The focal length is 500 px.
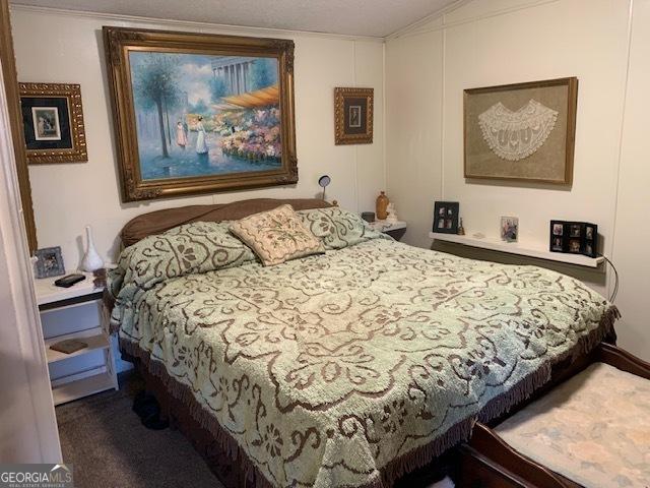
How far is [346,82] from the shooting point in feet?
12.8

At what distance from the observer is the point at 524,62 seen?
3.15 m

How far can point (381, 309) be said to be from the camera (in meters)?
2.13

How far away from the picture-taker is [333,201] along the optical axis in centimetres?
392

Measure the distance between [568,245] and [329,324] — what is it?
181cm

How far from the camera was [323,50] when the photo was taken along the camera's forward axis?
3.75 m

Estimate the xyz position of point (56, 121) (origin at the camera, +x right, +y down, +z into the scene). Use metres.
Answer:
(-1.49, -0.68, 2.77)

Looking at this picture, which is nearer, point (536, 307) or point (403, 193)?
point (536, 307)

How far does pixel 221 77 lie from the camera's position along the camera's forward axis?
10.8ft

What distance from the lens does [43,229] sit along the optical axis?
2.82 m

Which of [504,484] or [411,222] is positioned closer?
[504,484]

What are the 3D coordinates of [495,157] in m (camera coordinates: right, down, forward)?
(1.15, -0.59, 3.39)

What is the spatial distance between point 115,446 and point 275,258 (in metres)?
1.25

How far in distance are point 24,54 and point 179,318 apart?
1.70 m

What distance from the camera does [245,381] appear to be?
5.52ft

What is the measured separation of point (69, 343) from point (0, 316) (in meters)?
2.51

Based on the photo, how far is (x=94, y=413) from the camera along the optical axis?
271 cm

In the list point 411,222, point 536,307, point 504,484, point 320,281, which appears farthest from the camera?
point 411,222

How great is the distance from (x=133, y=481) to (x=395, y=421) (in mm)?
1336

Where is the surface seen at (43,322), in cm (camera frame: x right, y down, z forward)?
(-162, 45, 288)

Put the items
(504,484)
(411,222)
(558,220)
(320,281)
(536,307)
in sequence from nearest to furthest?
(504,484) < (536,307) < (320,281) < (558,220) < (411,222)

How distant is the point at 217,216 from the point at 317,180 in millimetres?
971

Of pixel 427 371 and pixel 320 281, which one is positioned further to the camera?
pixel 320 281
